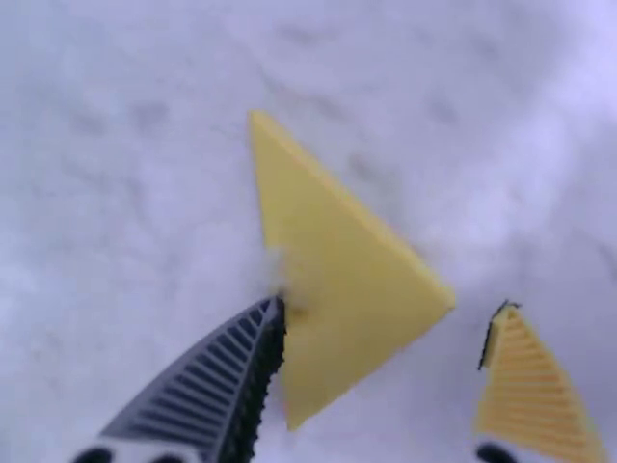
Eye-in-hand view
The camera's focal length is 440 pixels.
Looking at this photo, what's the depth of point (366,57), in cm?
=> 10 centimetres
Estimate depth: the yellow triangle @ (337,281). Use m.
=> 0.12 metres
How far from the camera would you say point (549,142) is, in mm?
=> 102 millimetres
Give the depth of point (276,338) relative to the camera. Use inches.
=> 5 inches
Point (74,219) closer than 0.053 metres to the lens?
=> nope
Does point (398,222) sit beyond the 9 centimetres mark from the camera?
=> yep
